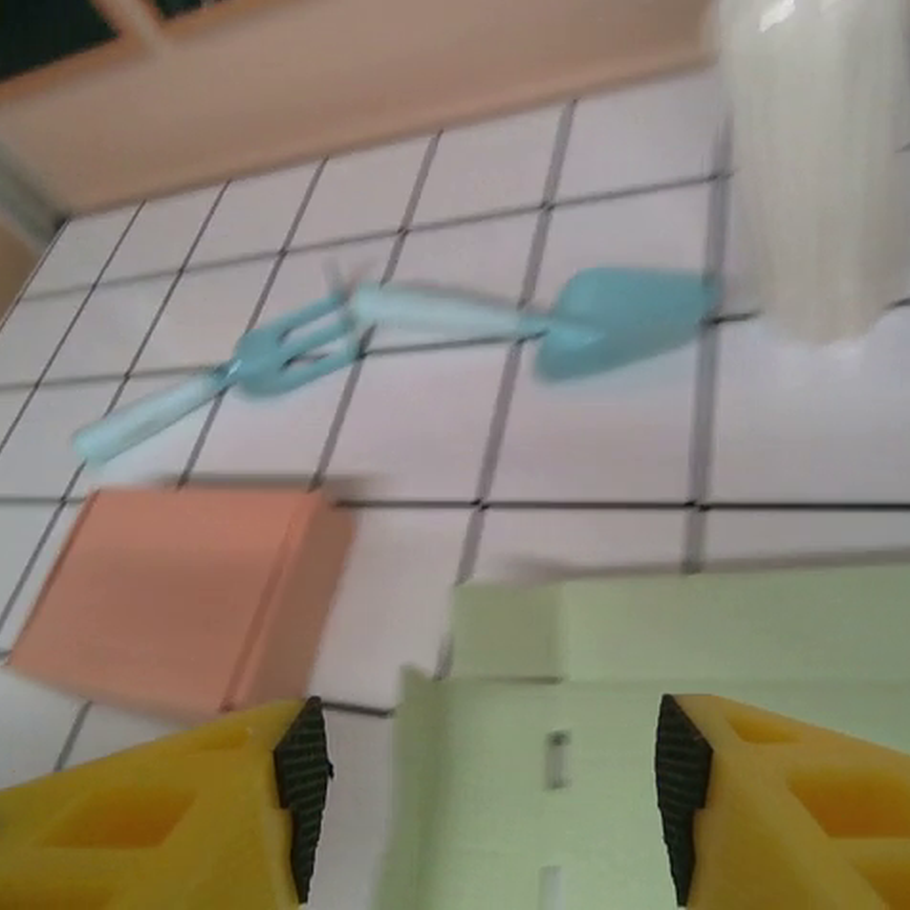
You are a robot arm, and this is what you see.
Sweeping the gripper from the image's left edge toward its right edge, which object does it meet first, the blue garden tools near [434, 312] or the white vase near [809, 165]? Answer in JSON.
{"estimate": "the blue garden tools"}
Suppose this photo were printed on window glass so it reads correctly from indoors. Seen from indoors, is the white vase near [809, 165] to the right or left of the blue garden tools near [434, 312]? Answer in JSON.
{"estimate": "right"}
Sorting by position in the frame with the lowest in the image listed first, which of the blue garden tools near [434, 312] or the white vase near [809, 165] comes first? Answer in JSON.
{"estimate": "the blue garden tools"}
